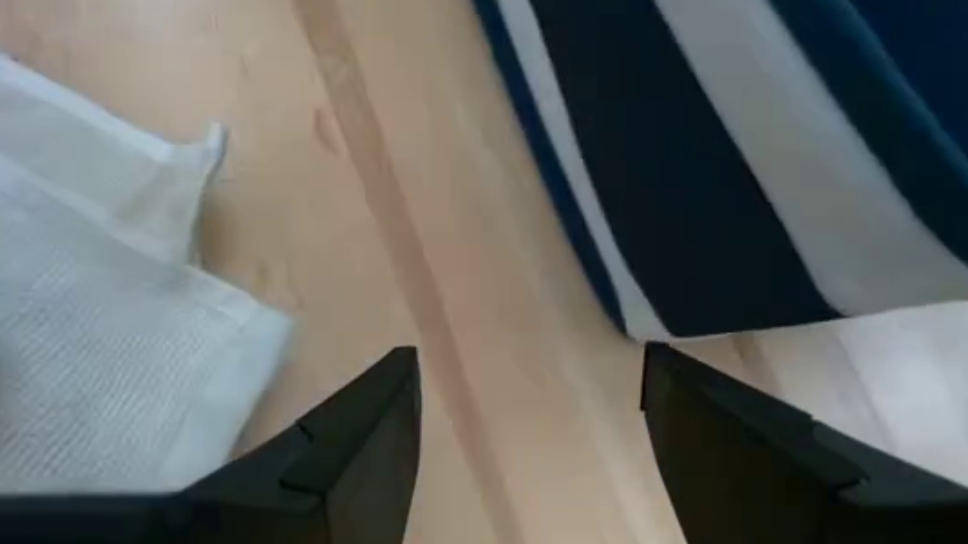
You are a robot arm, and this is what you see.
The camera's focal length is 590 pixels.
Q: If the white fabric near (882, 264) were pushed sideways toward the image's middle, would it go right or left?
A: Left
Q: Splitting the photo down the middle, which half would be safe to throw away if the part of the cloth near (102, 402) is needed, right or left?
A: Right
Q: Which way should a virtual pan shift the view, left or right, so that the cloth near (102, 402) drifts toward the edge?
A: Right
